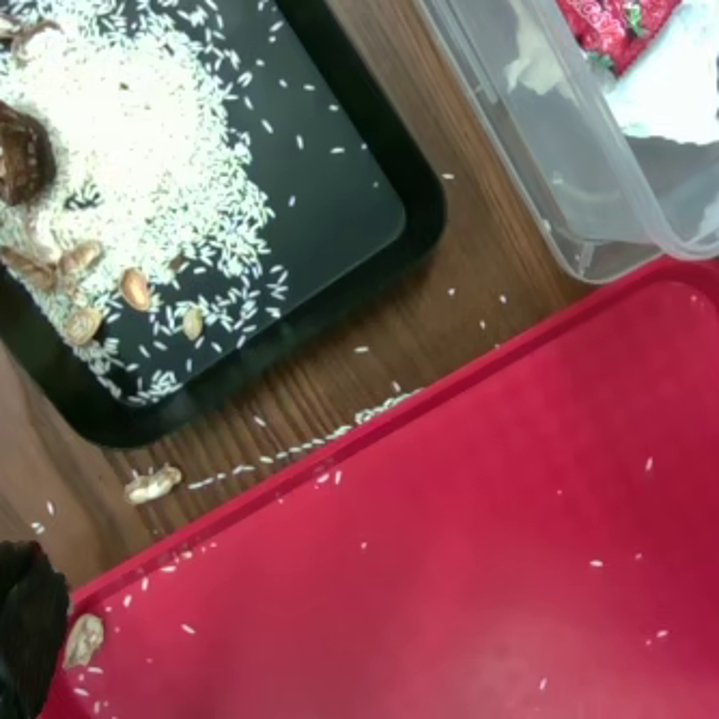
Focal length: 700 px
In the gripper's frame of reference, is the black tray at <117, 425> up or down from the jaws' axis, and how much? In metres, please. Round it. Move the gripper 0.11 m down.
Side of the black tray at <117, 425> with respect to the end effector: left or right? Pretty sure it's left.
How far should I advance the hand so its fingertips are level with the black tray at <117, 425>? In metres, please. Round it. About 0.20 m.
